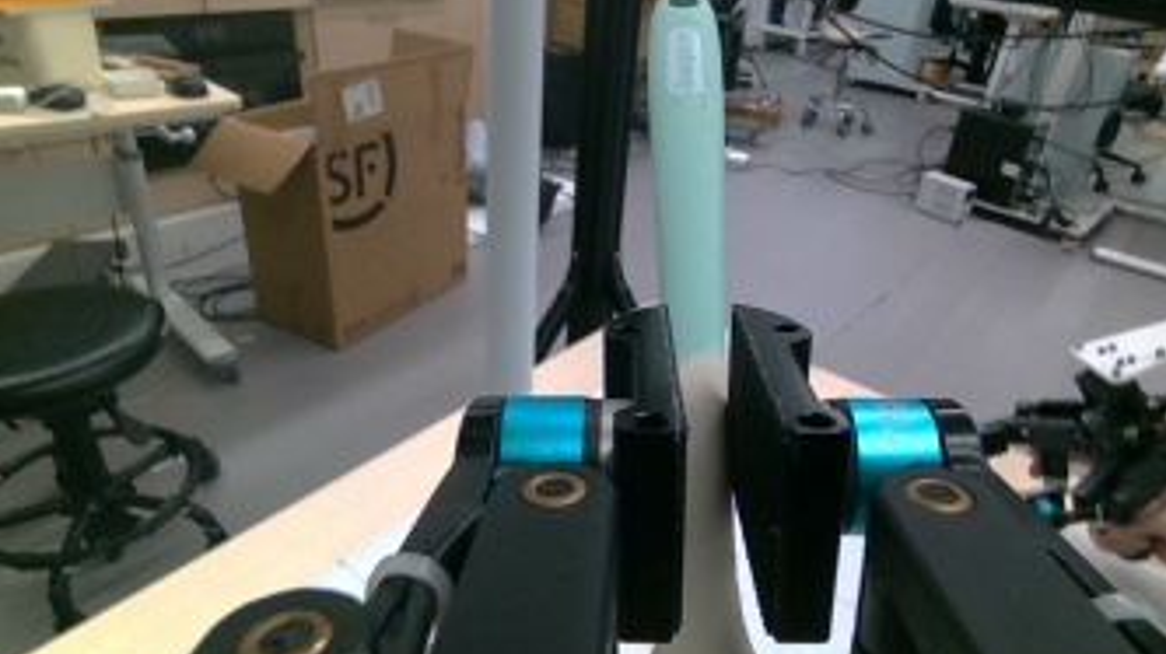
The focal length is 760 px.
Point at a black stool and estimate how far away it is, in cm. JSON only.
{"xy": [29, 354], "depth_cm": 101.0}
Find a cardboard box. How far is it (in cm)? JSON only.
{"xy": [344, 166], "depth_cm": 170.2}
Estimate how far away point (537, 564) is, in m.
0.06
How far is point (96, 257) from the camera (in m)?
2.13
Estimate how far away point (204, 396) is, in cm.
167.2
